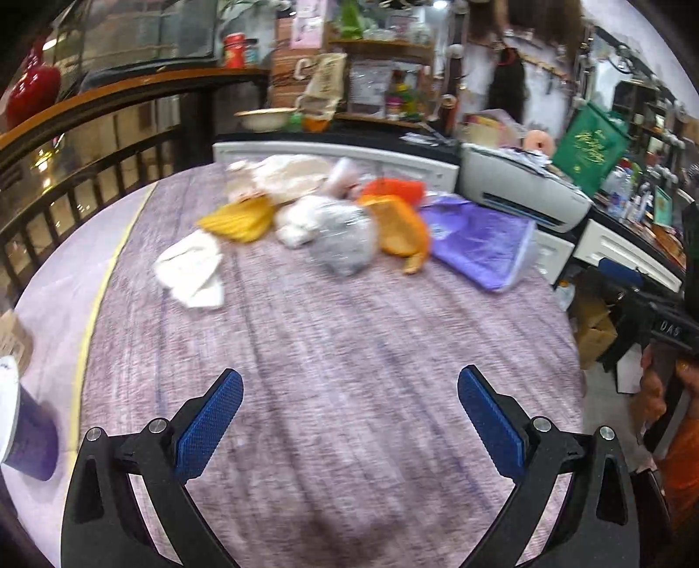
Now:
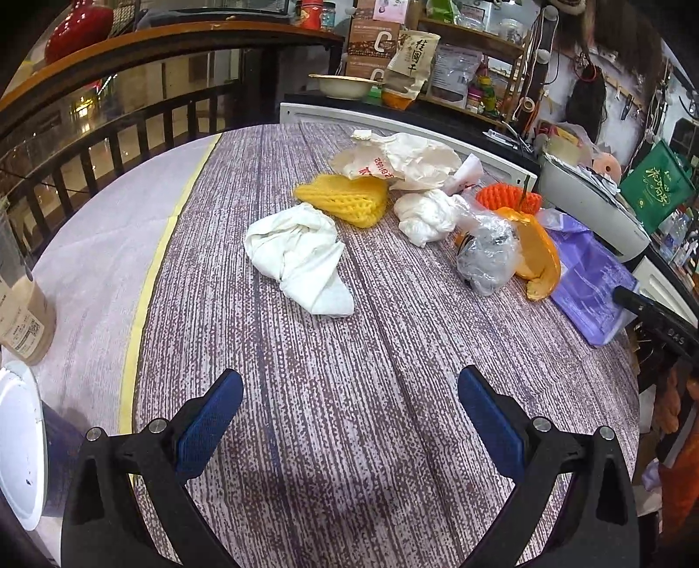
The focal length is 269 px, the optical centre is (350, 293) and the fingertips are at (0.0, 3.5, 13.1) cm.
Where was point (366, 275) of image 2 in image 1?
[243, 277]
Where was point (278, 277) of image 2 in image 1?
[172, 287]
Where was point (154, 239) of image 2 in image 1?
[99, 276]
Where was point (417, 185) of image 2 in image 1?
[286, 196]
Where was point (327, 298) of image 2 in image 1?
[201, 295]
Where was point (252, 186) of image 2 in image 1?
[173, 224]
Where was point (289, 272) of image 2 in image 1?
[178, 281]
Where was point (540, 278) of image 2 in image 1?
[420, 252]
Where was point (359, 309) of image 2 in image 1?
[232, 302]
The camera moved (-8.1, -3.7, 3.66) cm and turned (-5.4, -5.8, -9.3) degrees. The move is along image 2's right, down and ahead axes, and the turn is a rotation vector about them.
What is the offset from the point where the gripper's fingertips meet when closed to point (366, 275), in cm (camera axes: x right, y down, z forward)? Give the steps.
Match in image 1: (243, 277)
Lens distortion: too large to triangulate
Depth by eye ≈ 20.2 cm
Right of the camera = (x - centre x) * depth / focal length = (366 - 350) * 20.2 / 269 = 1.2 cm
Down from the camera = (y - centre y) * depth / focal length = (275 - 293) * 20.2 / 269 = -1.4 cm
Offset = (right, down, depth) - fingertips = (1.2, -1.4, 20.2) - (0.0, 3.5, 13.1) = (1.2, -4.9, 7.1) cm
Would closing now pinch that exact spot? no
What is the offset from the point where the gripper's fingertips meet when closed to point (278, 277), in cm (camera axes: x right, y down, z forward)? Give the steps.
Match in image 1: (172, 287)
Lens distortion: too large to triangulate
Depth by eye ≈ 17.2 cm
Right of the camera = (x - centre x) * depth / focal length = (278 - 350) * 17.2 / 269 = -4.6 cm
Down from the camera = (y - centre y) * depth / focal length = (277 - 293) * 17.2 / 269 = -1.0 cm
Offset = (right, down, depth) - fingertips = (-4.6, -1.0, 17.2) - (0.0, 3.5, 13.1) = (-4.6, -4.5, 4.1) cm
Would closing now pinch that exact spot? no
